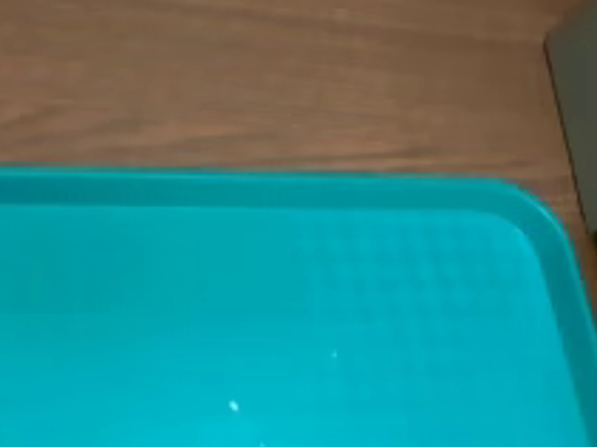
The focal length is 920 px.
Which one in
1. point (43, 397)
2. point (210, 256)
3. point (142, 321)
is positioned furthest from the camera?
point (210, 256)

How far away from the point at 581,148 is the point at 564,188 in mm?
29

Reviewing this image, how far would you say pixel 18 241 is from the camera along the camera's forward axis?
0.478 metres

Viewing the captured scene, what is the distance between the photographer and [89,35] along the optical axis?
564mm

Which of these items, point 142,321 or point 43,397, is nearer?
point 43,397

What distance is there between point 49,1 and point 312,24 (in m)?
0.169

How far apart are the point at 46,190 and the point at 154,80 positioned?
0.356 feet

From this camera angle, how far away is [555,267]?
0.573 meters

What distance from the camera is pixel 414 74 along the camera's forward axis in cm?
62.9

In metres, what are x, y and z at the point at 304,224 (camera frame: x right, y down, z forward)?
(0.002, 0.002, 0.540)

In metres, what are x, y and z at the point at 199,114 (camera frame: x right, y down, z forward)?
(-0.060, -0.064, 0.559)

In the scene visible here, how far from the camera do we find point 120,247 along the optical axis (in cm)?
49.5

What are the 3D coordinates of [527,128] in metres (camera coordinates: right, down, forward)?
(0.148, -0.060, 0.636)

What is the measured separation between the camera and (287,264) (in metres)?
0.524

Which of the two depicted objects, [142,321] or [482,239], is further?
[482,239]

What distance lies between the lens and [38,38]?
21.70 inches

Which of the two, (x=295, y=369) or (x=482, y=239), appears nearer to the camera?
(x=295, y=369)

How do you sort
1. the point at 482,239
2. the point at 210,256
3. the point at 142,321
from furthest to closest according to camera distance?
1. the point at 482,239
2. the point at 210,256
3. the point at 142,321

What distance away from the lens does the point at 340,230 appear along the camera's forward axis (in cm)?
54.6

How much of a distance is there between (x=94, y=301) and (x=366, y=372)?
0.500 feet

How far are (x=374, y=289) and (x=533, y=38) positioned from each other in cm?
25.0

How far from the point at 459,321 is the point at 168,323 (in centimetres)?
17.2

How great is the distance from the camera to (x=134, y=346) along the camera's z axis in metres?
0.470
